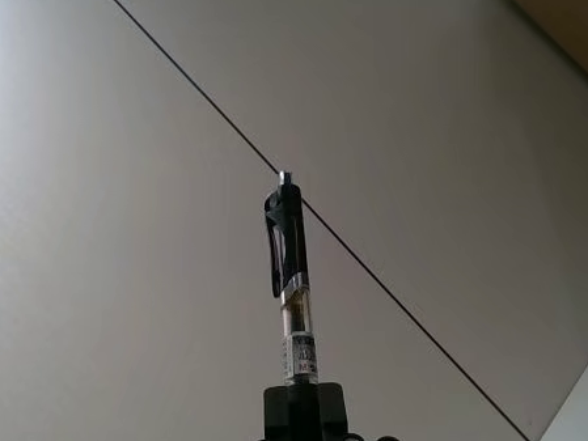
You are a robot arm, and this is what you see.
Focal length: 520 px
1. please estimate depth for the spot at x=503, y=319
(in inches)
26.4 inches
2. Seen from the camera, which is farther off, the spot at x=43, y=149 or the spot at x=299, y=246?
the spot at x=43, y=149
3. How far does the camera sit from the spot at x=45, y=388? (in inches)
19.9 inches
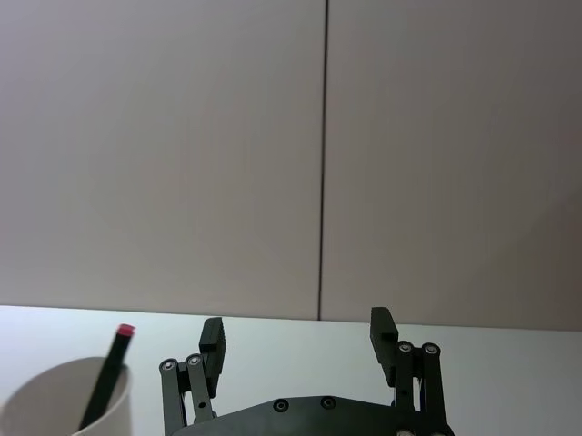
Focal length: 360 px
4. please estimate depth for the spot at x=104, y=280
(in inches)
22.2 inches
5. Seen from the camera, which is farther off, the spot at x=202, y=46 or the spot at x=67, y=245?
the spot at x=67, y=245
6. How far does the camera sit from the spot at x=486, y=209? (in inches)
18.0 inches
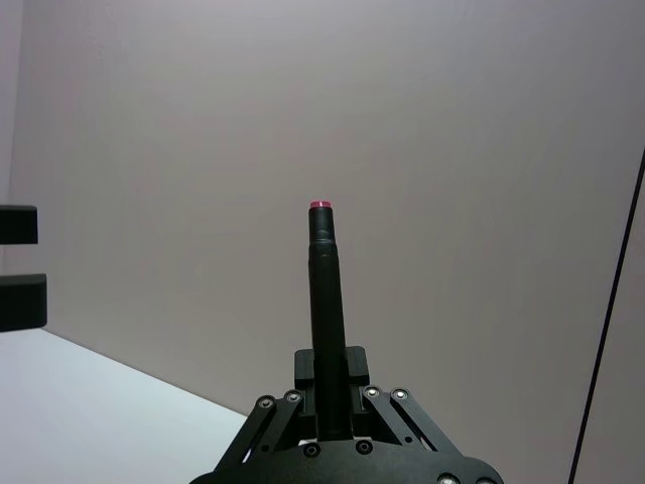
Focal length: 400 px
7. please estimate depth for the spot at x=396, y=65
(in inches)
18.2 inches
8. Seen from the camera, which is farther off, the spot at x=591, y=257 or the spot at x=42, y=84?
the spot at x=42, y=84
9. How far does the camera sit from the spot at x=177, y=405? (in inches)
22.0 inches
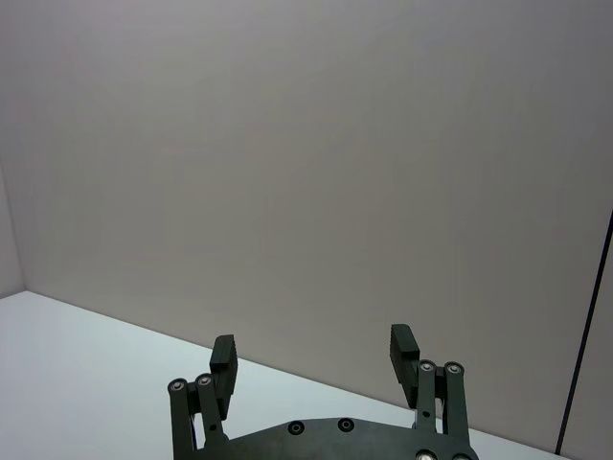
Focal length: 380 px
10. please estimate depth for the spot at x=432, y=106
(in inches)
15.3 inches
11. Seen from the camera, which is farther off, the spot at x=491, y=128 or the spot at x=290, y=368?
the spot at x=290, y=368
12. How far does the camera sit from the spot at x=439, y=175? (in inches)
15.8 inches
